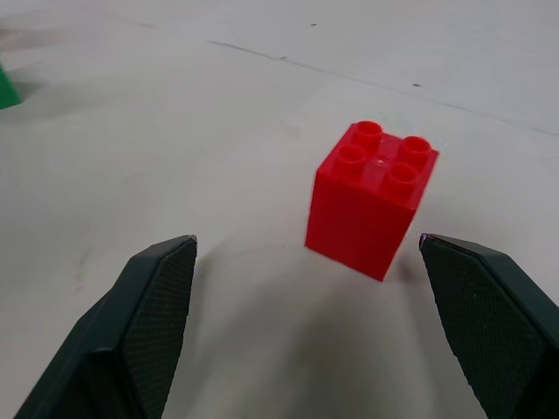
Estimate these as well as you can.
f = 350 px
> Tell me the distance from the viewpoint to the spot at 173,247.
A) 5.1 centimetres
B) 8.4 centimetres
B)
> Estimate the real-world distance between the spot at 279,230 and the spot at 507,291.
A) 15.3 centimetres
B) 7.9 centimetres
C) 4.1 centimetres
B)
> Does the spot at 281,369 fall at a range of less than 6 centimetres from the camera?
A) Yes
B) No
B)
